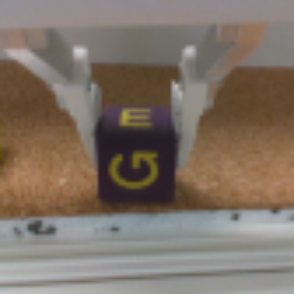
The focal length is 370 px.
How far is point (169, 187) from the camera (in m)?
0.184
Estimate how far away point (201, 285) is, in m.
0.161
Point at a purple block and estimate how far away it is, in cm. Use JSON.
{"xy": [120, 145], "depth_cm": 16.8}
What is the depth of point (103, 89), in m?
0.371
